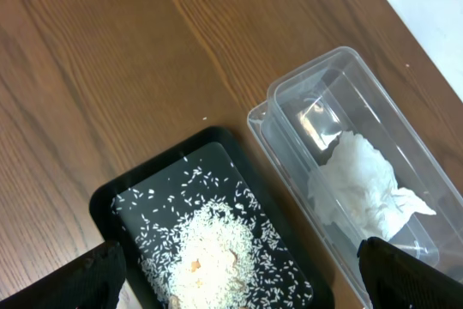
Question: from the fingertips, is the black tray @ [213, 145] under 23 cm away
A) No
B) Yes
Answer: A

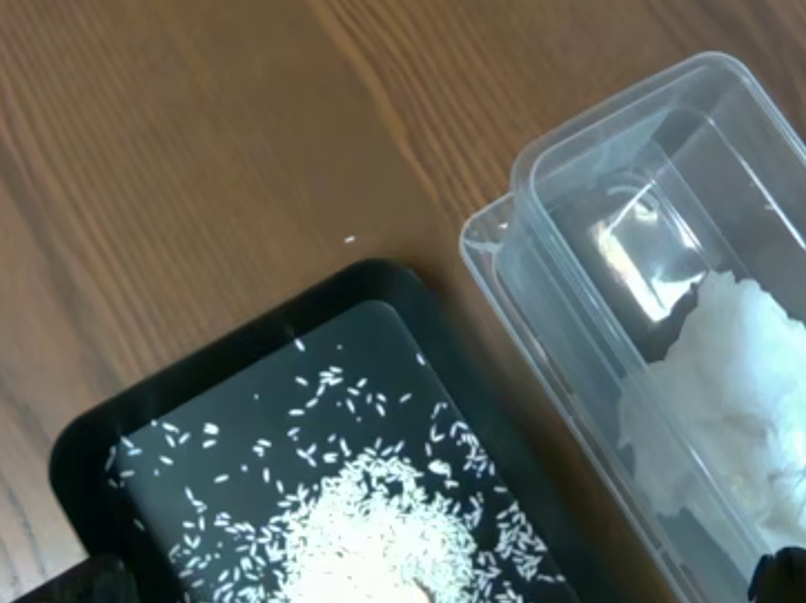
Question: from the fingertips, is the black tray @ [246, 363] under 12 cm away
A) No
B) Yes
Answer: A

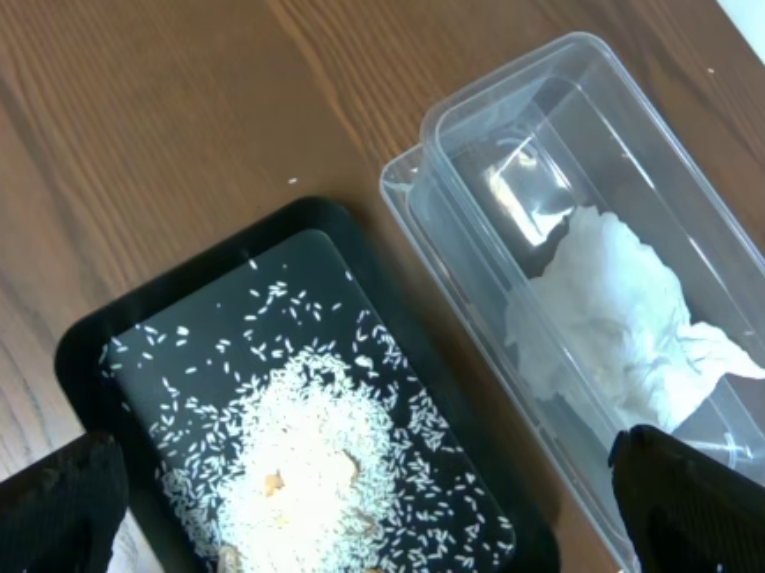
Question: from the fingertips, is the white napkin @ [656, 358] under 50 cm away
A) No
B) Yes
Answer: B

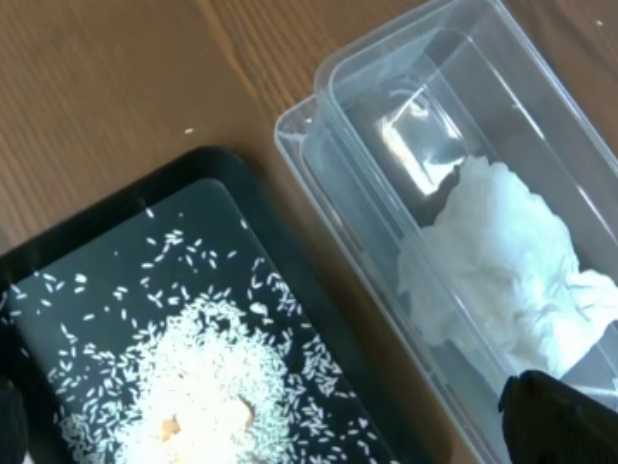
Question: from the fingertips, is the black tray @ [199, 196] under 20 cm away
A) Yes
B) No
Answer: B

